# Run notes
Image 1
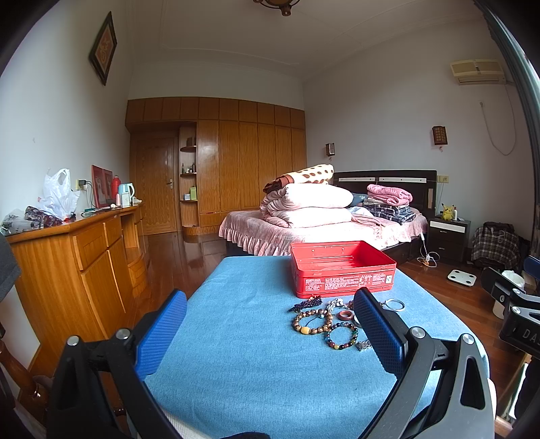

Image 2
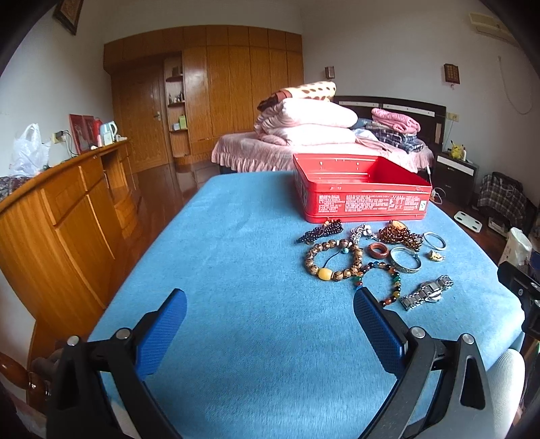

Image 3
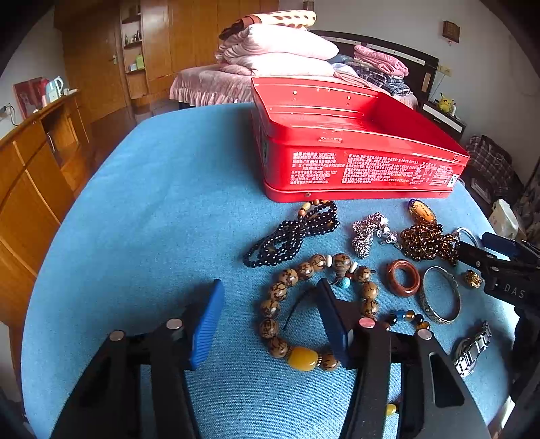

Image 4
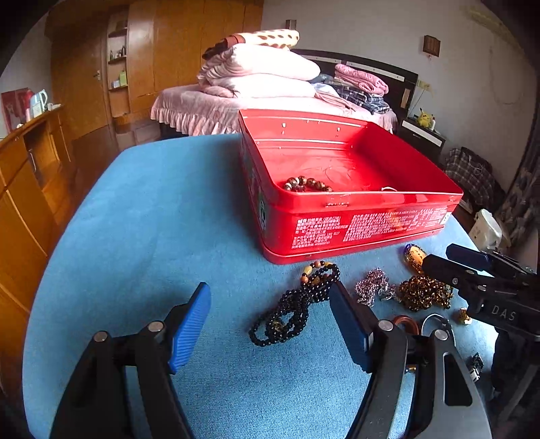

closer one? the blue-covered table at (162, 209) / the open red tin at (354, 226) open red tin
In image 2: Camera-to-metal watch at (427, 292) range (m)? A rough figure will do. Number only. 0.2
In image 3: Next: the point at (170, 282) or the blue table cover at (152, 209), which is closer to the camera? point at (170, 282)
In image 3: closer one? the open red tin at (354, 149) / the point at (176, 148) open red tin at (354, 149)
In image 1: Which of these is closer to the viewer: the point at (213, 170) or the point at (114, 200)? point at (114, 200)
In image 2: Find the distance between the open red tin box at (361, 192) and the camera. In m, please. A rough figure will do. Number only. 0.3
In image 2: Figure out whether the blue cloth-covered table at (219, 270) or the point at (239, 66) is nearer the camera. blue cloth-covered table at (219, 270)
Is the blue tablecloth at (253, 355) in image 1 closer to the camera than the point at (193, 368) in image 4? No
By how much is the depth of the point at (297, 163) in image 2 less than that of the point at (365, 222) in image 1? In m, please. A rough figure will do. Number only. 1.2
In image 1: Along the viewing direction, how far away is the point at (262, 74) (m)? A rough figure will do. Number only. 3.5
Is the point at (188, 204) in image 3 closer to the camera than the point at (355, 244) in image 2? Yes
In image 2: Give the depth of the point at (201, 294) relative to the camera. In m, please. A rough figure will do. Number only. 0.2
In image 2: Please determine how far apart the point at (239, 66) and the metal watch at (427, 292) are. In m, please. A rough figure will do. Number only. 3.9
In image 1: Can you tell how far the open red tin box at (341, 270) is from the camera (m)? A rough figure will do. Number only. 0.4
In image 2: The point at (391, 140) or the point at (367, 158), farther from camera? point at (391, 140)
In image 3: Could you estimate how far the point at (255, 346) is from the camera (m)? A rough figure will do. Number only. 0.1
